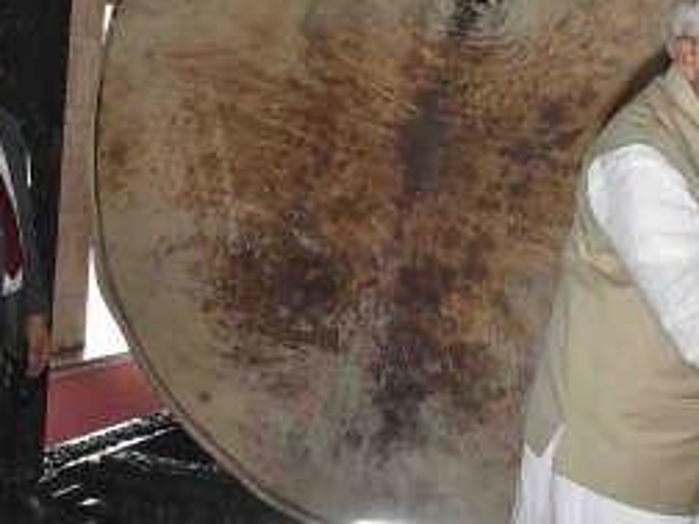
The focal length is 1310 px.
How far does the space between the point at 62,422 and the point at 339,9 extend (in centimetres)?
294

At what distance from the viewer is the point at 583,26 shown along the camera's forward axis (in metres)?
2.59

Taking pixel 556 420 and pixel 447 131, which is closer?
pixel 556 420

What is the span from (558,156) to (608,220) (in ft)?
3.35

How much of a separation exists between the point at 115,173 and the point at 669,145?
1.62m

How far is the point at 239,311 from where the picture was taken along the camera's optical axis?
2.93m

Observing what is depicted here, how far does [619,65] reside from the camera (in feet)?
8.44

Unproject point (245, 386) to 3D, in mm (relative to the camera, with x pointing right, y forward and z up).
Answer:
(-226, 2922, -273)

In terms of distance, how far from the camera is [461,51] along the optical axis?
2.71 m

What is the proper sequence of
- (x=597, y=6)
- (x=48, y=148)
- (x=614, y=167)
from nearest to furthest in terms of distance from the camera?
1. (x=614, y=167)
2. (x=597, y=6)
3. (x=48, y=148)

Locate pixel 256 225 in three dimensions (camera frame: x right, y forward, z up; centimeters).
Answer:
(-20, 291, 8)

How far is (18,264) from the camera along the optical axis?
2952mm

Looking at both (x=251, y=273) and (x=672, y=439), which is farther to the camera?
(x=251, y=273)

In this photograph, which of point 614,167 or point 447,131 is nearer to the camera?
point 614,167

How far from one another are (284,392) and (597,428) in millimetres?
1290

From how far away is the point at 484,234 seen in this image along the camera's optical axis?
271 centimetres

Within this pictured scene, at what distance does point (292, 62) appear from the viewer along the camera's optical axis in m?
2.84

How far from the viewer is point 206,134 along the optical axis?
2908 mm

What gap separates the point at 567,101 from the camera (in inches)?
103

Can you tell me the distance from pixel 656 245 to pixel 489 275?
1143mm

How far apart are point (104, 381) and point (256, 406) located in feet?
11.2

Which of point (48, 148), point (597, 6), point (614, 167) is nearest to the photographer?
point (614, 167)

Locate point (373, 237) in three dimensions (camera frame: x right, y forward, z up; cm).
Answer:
(5, 282, 5)
